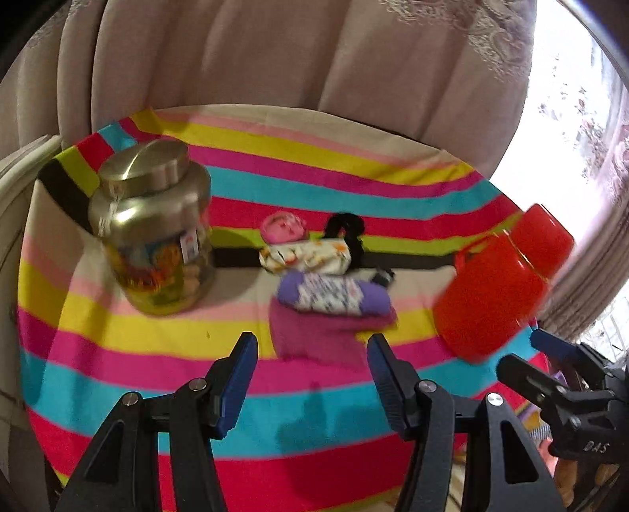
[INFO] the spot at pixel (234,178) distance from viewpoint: 0.42 m.
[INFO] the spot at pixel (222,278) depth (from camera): 0.31 m.
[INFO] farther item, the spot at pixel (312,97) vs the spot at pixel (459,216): The spot at pixel (459,216).
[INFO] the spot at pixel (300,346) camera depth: 0.25 m.
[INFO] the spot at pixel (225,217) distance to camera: 0.38 m.
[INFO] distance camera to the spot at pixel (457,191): 0.54 m.
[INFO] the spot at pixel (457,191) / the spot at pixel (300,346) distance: 0.55 m.
